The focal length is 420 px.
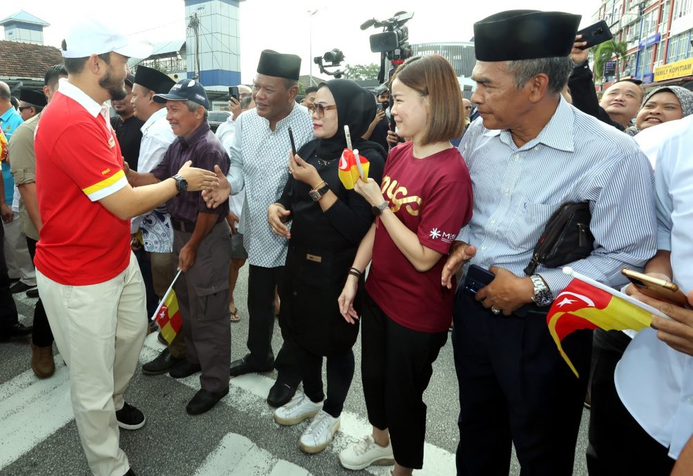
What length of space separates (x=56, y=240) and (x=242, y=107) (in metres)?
5.01

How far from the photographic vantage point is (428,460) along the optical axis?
225 centimetres

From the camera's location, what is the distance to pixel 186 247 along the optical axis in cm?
249

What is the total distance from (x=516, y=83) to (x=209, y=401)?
2.41m

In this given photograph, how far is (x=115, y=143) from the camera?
2031 millimetres

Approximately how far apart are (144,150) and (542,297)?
2757 millimetres

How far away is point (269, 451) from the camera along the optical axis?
7.53 feet

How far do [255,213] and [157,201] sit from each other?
86 cm

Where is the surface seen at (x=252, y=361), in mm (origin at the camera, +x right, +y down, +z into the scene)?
(-672, 887, 3010)

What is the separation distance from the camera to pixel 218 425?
2486 mm

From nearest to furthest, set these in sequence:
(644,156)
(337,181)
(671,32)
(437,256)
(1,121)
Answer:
(644,156), (437,256), (337,181), (1,121), (671,32)

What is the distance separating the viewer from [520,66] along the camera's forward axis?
4.65ft

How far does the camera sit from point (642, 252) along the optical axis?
1353 mm

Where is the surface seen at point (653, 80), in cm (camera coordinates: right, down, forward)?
(2509, -1291, 3444)

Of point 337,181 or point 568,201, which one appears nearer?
point 568,201

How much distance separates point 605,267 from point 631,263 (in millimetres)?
77

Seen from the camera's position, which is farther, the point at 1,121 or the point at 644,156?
the point at 1,121

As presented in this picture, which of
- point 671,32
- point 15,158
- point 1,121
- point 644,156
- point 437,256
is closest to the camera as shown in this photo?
point 644,156

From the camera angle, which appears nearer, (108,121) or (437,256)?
(437,256)

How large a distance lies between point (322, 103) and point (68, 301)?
1.50 meters

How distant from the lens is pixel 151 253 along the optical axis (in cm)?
314

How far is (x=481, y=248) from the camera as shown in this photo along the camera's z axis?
1625 mm

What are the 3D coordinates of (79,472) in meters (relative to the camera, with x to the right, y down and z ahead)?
(-1.35, 1.18, 2.12)
